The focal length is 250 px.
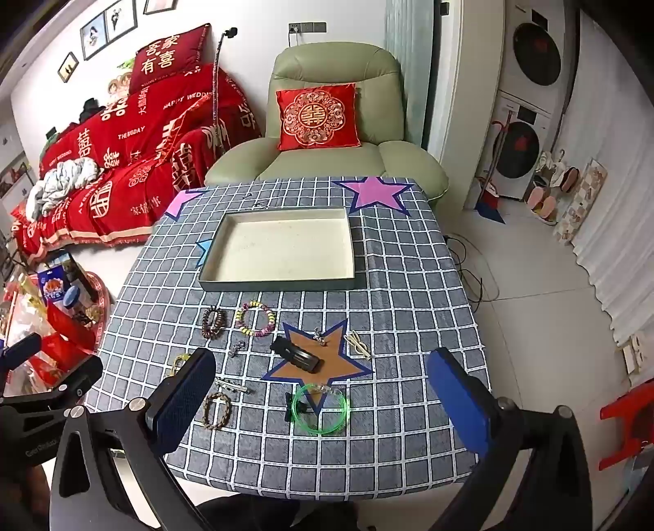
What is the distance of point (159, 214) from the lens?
1183mm

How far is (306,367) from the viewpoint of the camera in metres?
0.360

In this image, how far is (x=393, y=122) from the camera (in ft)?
3.733

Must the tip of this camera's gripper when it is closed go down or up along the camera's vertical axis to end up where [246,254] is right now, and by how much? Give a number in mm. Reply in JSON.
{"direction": "up", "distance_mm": 89}

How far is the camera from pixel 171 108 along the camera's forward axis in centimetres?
119.3

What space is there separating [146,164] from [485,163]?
85.25 inches

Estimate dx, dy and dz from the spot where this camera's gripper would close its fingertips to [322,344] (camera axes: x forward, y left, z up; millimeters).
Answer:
(258, -2, -67)

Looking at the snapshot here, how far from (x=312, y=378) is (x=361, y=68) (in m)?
1.475

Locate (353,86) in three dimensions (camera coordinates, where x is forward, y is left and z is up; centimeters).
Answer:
(102.5, -17.1, 100.6)

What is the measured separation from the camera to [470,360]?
34.9 centimetres

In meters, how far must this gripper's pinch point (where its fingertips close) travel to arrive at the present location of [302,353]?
0.260

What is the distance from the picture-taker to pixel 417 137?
1.223 m

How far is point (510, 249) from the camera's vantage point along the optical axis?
1.289m

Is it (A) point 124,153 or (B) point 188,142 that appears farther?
(A) point 124,153

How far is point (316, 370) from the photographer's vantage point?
0.362 metres

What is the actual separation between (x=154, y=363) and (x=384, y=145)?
50.81 inches

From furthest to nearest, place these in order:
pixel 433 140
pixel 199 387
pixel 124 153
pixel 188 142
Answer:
pixel 124 153, pixel 433 140, pixel 188 142, pixel 199 387

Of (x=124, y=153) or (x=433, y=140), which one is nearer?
(x=433, y=140)

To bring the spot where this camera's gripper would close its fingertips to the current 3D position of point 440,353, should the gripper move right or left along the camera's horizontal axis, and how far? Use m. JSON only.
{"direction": "right", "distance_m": 0.052}

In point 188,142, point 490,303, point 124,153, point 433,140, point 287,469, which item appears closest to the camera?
point 287,469

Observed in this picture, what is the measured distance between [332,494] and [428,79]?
1633 mm

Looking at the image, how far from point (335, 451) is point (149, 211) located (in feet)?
4.799

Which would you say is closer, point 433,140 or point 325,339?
point 325,339

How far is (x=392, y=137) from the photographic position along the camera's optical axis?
1.181 meters

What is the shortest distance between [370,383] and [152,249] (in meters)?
0.599

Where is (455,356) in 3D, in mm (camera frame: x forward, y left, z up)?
(360, -222, -128)

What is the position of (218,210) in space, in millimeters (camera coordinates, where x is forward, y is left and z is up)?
(628, 278, 187)
